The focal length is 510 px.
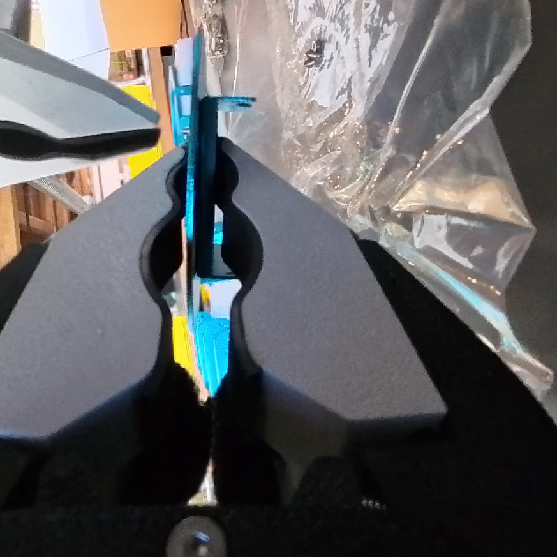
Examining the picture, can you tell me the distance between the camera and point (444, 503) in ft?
0.215

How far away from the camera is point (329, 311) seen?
0.085m

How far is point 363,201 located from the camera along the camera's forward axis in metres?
0.154

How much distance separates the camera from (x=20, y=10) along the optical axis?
13.0 cm

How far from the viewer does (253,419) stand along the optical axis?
3.07 inches

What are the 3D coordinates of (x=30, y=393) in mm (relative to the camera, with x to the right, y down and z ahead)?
(-34, 15, 68)

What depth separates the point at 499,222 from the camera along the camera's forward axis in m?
0.101

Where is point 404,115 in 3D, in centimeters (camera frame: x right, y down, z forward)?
(2.9, -4.0, 12.4)

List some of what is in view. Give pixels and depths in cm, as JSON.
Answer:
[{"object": "disc", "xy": [202, 171], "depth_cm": 10.8}]

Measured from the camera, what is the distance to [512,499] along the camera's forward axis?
67 millimetres

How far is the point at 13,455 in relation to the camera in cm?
6.2

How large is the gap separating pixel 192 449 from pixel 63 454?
0.027 meters
